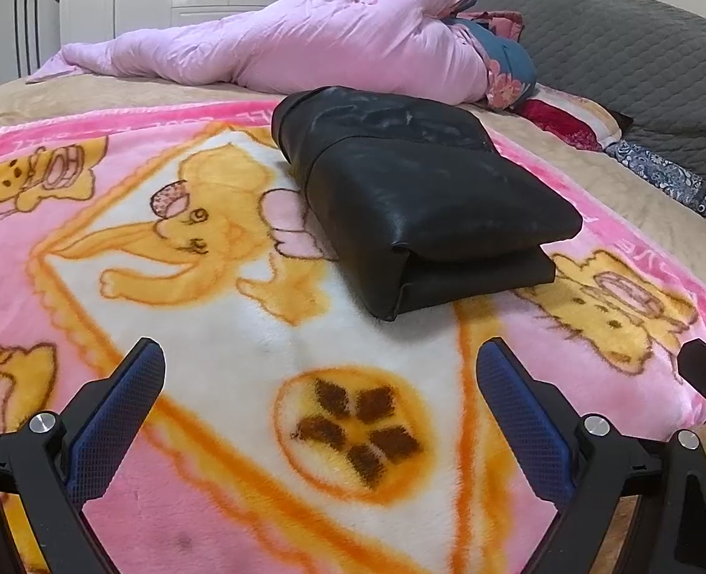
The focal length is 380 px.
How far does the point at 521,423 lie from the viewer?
0.089 m

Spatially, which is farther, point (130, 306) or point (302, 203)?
point (302, 203)

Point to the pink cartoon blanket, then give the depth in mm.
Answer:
[7, 278], 236 mm

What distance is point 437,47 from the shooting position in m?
0.837

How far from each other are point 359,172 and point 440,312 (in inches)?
4.99

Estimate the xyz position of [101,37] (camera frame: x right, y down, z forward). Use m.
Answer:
(-1.620, -1.579, 1.699)

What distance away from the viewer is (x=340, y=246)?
30.2 centimetres

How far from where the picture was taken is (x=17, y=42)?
5.439 feet

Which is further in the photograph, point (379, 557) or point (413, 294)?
point (413, 294)

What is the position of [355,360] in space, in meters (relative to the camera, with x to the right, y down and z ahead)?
(0.002, 0.048, 0.248)

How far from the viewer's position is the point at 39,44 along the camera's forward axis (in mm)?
1771

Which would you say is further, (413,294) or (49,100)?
(49,100)

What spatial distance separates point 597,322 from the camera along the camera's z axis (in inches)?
11.67

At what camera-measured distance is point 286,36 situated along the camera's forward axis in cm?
74.4

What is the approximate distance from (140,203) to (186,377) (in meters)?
0.248

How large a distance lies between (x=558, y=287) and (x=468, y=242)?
0.149 metres

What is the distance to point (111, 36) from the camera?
1.731 meters

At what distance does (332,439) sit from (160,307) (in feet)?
0.518
